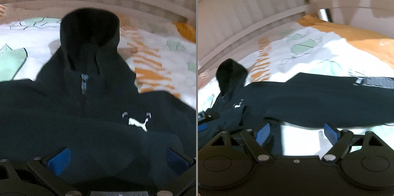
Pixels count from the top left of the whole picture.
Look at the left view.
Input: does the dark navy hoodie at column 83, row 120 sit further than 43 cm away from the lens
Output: no
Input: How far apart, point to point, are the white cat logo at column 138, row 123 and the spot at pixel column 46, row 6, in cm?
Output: approximately 98.7 cm
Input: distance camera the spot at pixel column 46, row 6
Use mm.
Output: approximately 845 mm
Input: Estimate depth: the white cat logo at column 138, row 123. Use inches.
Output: approximately 8.2 in
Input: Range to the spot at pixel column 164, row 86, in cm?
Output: approximately 31.7 cm
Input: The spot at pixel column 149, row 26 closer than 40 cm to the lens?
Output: no
